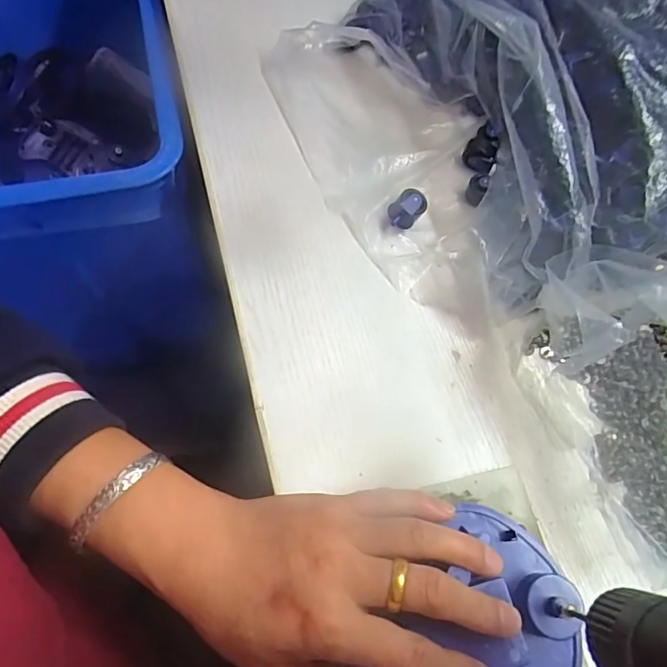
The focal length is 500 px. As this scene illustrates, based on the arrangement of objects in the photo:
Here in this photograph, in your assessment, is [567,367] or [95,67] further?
[95,67]

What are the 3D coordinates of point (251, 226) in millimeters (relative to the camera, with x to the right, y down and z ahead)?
(-57, -74, 344)

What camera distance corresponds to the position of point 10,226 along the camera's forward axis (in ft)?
1.322

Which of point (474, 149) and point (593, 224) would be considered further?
point (474, 149)

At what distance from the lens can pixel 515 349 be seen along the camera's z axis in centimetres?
32.2

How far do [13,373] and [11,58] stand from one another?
69.9cm

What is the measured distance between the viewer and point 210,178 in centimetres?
35.7

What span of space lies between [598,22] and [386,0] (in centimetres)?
15.0

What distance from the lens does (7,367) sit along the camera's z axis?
260 millimetres

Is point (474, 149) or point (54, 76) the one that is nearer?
point (474, 149)

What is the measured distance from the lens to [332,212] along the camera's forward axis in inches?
14.01

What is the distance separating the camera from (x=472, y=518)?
0.259 metres

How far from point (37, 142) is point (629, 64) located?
2.377ft

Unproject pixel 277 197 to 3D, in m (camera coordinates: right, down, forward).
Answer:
(-0.040, -0.096, 0.354)

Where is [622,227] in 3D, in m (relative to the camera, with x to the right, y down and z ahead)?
(0.172, -0.063, 0.299)

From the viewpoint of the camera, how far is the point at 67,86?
2.651ft

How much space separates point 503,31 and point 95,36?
0.660m

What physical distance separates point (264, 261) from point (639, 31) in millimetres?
289

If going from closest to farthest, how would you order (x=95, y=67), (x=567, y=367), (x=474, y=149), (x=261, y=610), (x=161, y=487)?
1. (x=261, y=610)
2. (x=161, y=487)
3. (x=567, y=367)
4. (x=474, y=149)
5. (x=95, y=67)

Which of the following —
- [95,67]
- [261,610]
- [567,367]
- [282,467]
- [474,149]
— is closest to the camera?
[261,610]

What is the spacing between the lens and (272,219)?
1.134 ft

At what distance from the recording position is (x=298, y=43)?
397 mm

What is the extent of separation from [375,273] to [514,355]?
104 mm
